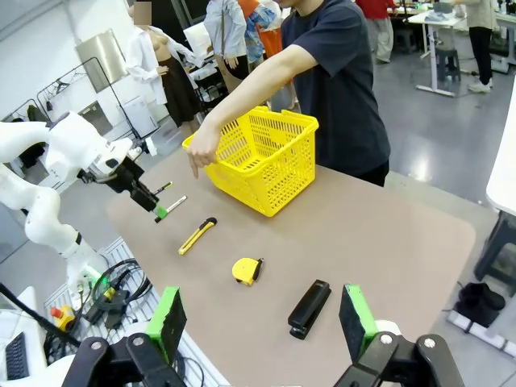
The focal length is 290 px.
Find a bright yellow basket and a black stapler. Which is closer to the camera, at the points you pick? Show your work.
Bright yellow basket: pixel (264, 165), depth ≈ 63.9 cm
Black stapler: pixel (301, 318), depth ≈ 49.5 cm
Compare the depths: 49.5 < 63.9
Closer to the camera: black stapler
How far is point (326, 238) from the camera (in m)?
0.674
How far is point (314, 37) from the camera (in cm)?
64.9
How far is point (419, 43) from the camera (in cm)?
386.7
